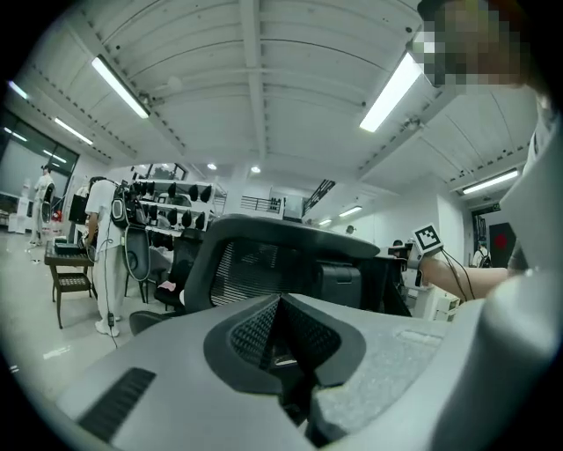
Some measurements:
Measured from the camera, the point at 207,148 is 97.3 in away.
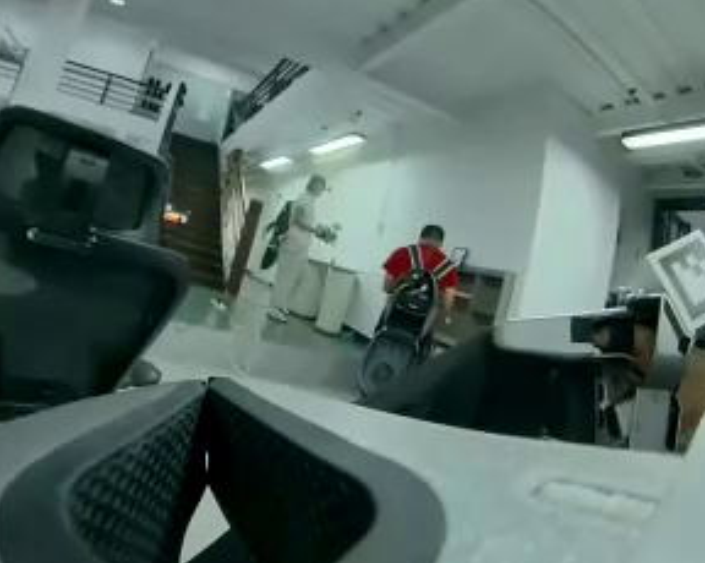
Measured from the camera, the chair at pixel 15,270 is 15.7 in away.
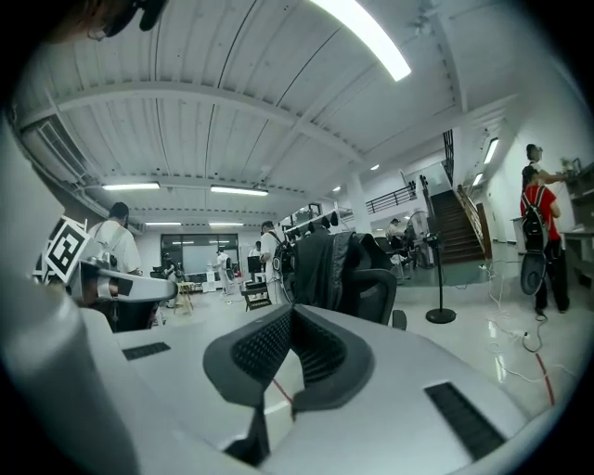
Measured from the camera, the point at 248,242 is 190.7 in away.
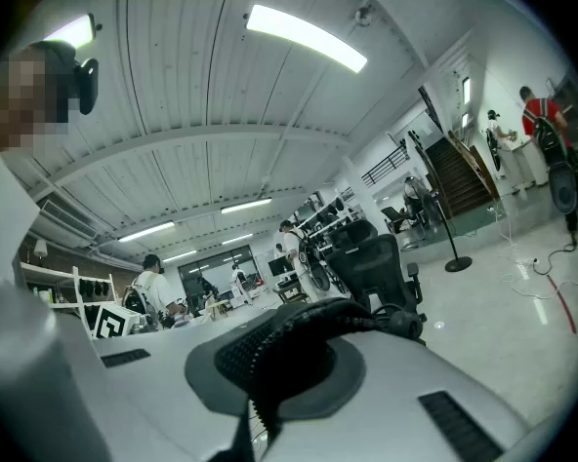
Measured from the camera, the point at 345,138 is 105.9 in away.
